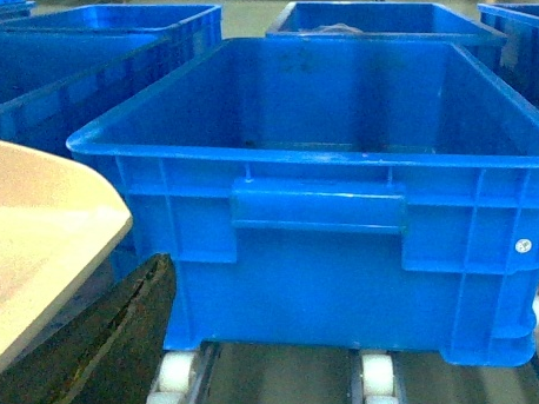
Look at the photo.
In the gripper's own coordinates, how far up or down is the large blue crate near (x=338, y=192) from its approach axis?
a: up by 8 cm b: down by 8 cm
b
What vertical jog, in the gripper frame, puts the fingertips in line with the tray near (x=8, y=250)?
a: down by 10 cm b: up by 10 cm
a
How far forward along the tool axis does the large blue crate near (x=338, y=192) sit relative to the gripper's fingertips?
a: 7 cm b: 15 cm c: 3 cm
b
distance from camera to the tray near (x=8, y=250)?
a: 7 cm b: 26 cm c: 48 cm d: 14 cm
b
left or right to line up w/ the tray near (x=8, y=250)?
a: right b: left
b
